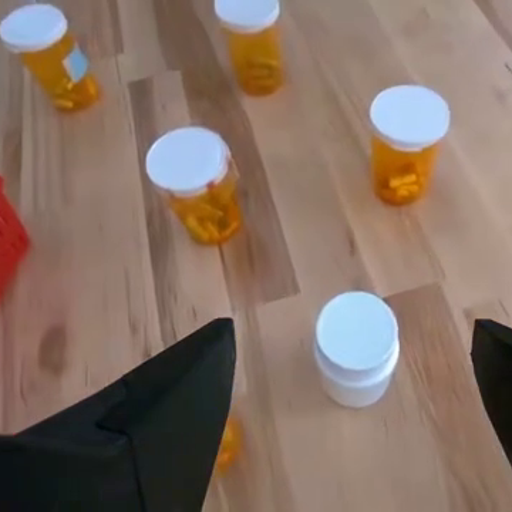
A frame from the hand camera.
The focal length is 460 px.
**left or right: which way must the pill bottle seen at <34, 36> shift to be centred horizontally in the frame?**
Right

**Image-space vertical direction of the round white cap seen at <408, 111> relative to the carried bottle seen at <243, 30>: up or down?**
Down

**Does the width of the round white cap seen at <408, 111> exceed 11 centimeters?**
No

